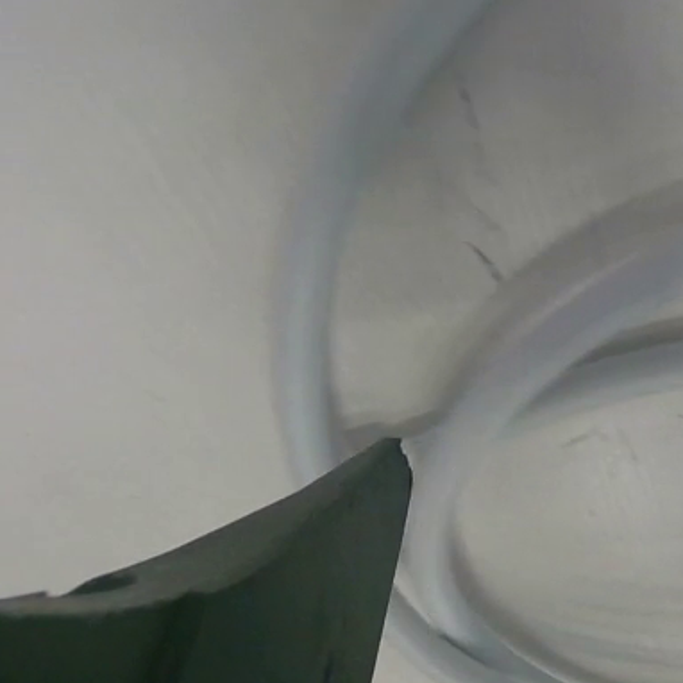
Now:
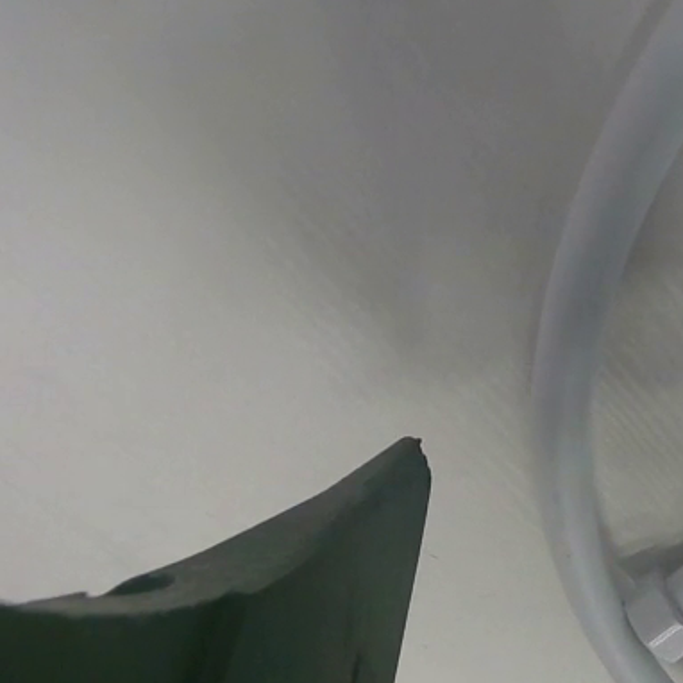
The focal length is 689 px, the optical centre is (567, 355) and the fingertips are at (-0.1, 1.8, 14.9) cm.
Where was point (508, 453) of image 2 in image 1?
[255, 309]
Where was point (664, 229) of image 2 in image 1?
[427, 127]
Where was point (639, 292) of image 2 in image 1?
[396, 178]
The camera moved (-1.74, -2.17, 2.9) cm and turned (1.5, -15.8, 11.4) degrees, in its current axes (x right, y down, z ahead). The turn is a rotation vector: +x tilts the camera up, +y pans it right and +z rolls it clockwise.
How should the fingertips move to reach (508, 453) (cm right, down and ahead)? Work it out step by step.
In image 1: (255, 309)
Lens distortion: small
With the camera's turn undone = (255, 309) rotated by (-1.5, 15.8, -11.4) degrees = (461, 370)
Disparity in y = 370 - 453 = -83 px
Pixels from centre = 370 - 355 = 15 px
Depth = (focal length × move down - pixels from centre × move ahead) / disparity = (689 × (-2.17) - 15 × 2.9) / (-83) = (-1495.13 - 43.5) / (-83) = -1538.63 / (-83) = 18.5 cm
Right of the camera = (x - centre x) × depth / focal length = (508 - 567) × 18.5 / 689 = -1.6 cm
Down from the camera = (y - centre y) × depth / focal length = (453 - 355) × 18.5 / 689 = 2.6 cm
From the fingertips = (right, down, depth) - fingertips = (-1.6, 2.6, 18.5) - (-0.1, 1.8, 14.9) = (-1.5, 0.8, 3.6) cm
Between the fingers? no
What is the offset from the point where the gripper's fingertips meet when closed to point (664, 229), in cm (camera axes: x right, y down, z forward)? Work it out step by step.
In image 1: (427, 127)
Lens distortion: small
With the camera's turn undone = (427, 127) rotated by (-1.5, 15.8, -11.4) degrees = (579, 165)
Disparity in x = 579 - 664 = -85 px
Pixels from centre = 579 - 567 = 12 px
Depth = (focal length × move right - pixels from centre × move ahead) / disparity = (689 × (-1.74) - 12 × 2.9) / (-85) = (-1198.86 - 34.8) / (-85) = -1233.66 / (-85) = 14.5 cm
Right of the camera = (x - centre x) × depth / focal length = (664 - 567) × 14.5 / 689 = 2.0 cm
Down from the camera = (y - centre y) × depth / focal length = (229 - 355) × 14.5 / 689 = -2.7 cm
From the fingertips = (right, down, depth) - fingertips = (2.0, -2.7, 14.5) - (-0.1, 1.8, 14.9) = (2.1, -4.5, -0.4) cm
Between the fingers? no
